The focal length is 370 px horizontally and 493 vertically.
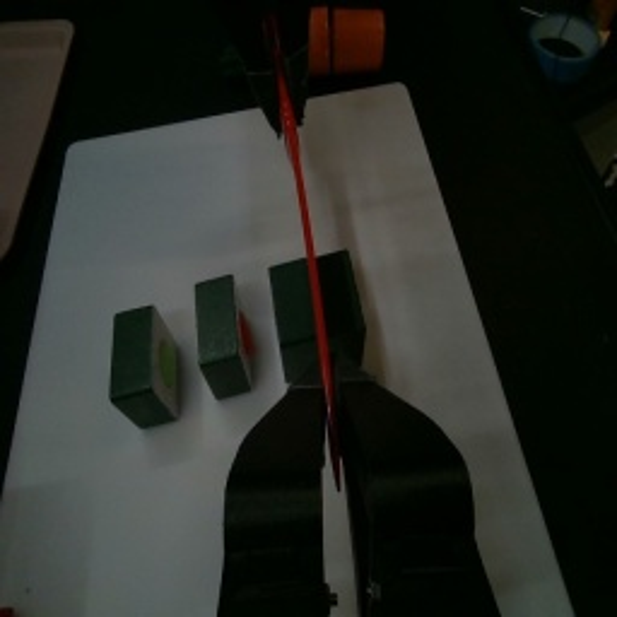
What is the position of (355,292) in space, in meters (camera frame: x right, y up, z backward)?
(0.020, 0.007, -0.164)

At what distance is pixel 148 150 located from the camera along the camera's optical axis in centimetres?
25.1

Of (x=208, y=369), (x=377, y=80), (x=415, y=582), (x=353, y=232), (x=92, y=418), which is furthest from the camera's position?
(x=377, y=80)

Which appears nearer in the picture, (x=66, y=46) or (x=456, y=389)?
(x=456, y=389)

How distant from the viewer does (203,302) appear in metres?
0.168

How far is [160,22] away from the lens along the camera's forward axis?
12.07 inches

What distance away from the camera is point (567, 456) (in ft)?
0.536

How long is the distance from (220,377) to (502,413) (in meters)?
0.131

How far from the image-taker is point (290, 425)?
9.1 cm

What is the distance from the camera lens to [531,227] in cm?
20.9

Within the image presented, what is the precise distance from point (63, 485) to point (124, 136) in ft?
0.579

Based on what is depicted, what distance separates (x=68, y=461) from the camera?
0.582 ft

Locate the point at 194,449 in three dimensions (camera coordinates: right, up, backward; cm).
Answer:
(-5.5, -4.8, -17.6)

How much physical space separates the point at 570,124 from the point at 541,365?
135 mm

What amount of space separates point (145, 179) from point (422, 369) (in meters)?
0.194

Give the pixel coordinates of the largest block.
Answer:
(314,314)

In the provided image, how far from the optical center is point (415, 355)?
0.608 ft

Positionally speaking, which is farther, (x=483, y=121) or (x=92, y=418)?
(x=483, y=121)
